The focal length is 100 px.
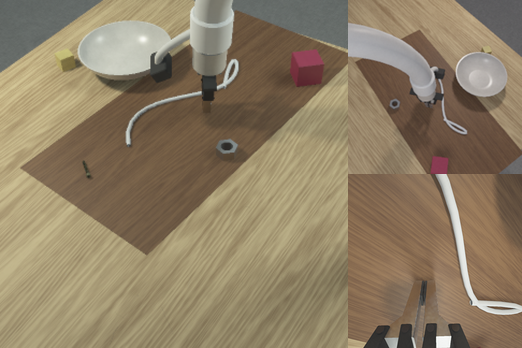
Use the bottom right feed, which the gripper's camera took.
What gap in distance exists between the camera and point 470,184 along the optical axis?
7.5 centimetres

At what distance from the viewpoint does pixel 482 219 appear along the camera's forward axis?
0.287 feet

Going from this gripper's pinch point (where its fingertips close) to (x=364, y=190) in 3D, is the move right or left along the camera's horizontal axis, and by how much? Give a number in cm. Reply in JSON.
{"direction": "left", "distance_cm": 4.0}

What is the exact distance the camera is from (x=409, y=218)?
80 millimetres

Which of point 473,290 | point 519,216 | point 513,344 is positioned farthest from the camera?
point 513,344

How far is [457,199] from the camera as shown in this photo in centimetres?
7.8

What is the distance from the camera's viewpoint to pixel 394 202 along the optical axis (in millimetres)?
74

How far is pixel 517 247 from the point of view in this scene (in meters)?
0.104

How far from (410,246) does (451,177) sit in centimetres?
6.2

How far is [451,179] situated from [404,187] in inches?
1.38

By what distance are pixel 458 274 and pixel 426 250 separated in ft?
0.150

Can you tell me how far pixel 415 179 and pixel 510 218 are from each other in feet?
0.294

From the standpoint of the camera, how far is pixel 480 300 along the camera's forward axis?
0.132 metres

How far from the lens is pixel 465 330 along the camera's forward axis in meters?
0.159

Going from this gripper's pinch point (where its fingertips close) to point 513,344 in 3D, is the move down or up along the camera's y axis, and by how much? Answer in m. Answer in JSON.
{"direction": "down", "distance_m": 0.148}

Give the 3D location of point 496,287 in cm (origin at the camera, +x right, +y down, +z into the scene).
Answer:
(8.1, 3.4, 12.6)

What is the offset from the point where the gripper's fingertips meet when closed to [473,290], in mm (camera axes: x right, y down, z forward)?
(60, 10, 17)

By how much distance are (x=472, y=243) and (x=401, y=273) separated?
0.257ft

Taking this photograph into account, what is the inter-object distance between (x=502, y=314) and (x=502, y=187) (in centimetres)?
15.8

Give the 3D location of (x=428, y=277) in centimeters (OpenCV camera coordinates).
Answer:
(-0.7, 1.8, 10.6)

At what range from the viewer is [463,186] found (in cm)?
7.5

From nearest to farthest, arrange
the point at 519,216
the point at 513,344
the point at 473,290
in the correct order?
the point at 519,216, the point at 473,290, the point at 513,344

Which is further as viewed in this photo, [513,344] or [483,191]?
[513,344]

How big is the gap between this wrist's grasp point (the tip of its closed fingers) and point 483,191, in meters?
0.101

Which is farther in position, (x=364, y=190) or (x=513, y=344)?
(x=513, y=344)

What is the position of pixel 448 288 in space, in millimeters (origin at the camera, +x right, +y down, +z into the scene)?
(16, 34, 117)
